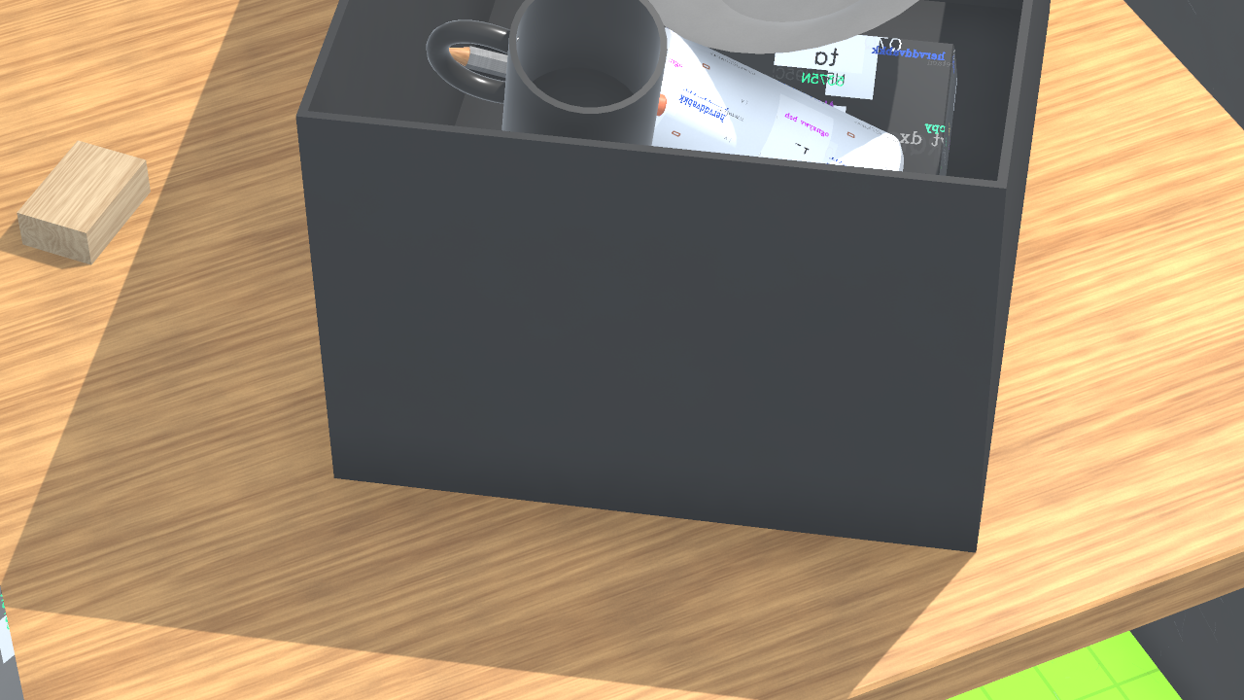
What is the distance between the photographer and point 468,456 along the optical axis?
5.169 feet

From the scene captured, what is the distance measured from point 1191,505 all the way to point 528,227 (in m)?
0.345

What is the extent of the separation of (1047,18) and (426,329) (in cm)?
45.2

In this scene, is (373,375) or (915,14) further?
(915,14)

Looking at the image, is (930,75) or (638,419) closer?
(638,419)

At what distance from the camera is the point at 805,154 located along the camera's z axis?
1593 millimetres

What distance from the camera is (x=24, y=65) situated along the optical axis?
1825 mm

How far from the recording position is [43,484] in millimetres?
1602

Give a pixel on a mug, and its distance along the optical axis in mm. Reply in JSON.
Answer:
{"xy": [568, 67], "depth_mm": 1540}

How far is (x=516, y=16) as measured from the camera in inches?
57.48

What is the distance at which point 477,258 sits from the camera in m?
1.488

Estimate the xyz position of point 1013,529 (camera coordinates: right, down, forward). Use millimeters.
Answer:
(179, 82, 1572)

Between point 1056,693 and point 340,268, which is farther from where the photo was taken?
point 1056,693

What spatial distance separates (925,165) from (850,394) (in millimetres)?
190

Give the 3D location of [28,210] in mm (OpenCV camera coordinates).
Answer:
(-295, -69, 1709)

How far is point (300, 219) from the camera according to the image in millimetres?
1733

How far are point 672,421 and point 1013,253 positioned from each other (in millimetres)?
206

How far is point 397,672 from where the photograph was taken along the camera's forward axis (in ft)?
4.972
